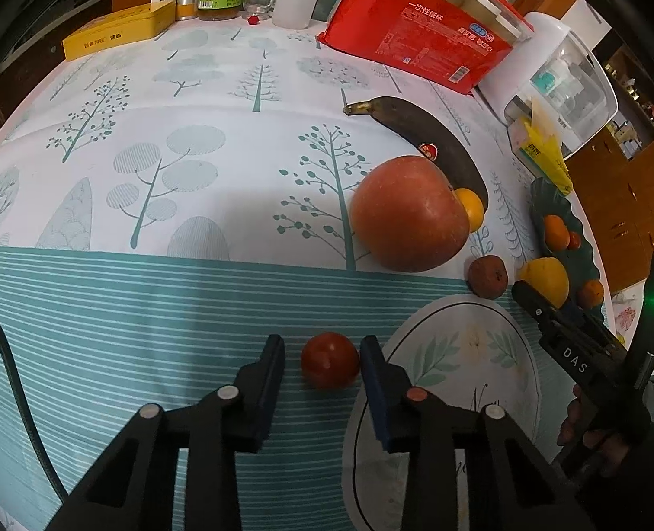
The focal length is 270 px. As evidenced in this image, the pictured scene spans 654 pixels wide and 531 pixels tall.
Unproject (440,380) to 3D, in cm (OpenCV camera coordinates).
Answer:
(7.1, 7.1, 14.4)

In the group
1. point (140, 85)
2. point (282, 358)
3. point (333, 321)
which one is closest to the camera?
point (282, 358)

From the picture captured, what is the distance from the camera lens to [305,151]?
0.179 metres

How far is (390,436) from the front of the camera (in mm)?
63

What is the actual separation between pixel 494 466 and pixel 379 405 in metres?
0.044

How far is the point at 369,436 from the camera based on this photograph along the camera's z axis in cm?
12.0

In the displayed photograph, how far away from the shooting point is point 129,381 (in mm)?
94

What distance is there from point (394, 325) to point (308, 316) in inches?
2.02

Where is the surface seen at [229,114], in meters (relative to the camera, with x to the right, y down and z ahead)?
(-0.075, -0.119, 0.174)

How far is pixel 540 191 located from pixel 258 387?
379mm

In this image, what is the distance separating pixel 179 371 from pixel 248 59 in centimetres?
29.7

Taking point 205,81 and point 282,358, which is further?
point 205,81

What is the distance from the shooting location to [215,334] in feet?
0.387

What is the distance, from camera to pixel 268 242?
0.473ft

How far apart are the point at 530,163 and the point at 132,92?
53.7cm

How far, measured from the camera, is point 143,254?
119 millimetres

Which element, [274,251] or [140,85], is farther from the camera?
[140,85]

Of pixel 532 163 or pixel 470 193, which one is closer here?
pixel 470 193

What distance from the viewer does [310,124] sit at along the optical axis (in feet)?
0.632

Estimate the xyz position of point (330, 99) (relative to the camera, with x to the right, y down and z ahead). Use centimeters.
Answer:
(0.4, -15.7, 21.6)

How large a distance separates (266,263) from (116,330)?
9.0 cm

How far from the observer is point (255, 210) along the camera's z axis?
0.489 feet

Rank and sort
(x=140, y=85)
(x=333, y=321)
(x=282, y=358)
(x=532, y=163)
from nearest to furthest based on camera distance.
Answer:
(x=282, y=358), (x=333, y=321), (x=140, y=85), (x=532, y=163)
